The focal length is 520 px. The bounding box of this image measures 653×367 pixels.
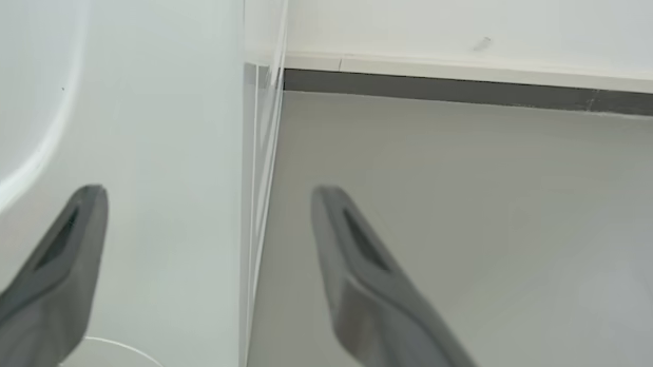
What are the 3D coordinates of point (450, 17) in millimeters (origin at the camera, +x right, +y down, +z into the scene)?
(184, -255, 850)

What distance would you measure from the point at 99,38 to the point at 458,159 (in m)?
0.69

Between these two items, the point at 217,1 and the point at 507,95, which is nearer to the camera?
the point at 217,1

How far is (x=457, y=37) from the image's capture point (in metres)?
0.87

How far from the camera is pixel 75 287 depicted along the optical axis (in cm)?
8.0

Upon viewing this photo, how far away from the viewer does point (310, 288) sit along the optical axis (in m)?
0.64

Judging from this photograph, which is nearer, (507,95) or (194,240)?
(194,240)

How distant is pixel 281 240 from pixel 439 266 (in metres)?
0.20

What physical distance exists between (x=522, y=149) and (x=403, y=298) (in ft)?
2.76

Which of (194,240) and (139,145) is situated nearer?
(139,145)

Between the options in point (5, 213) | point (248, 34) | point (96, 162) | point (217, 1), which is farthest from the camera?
point (5, 213)

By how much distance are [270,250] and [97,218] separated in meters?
0.58

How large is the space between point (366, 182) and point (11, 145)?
22.03 inches

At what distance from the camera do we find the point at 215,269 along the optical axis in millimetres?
327

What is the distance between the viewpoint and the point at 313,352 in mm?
577

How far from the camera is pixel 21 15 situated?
8.83 inches

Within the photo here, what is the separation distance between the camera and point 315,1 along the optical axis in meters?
0.83

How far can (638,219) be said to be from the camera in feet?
2.59

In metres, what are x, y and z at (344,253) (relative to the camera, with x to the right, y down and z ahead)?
(0.003, 0.012, 0.095)

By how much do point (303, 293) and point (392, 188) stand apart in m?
0.23

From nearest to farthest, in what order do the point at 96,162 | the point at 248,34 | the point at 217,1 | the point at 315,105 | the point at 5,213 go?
the point at 217,1 → the point at 248,34 → the point at 96,162 → the point at 5,213 → the point at 315,105

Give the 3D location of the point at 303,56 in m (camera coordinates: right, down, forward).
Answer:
(-0.041, -0.217, 0.892)

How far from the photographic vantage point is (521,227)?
75.4 centimetres
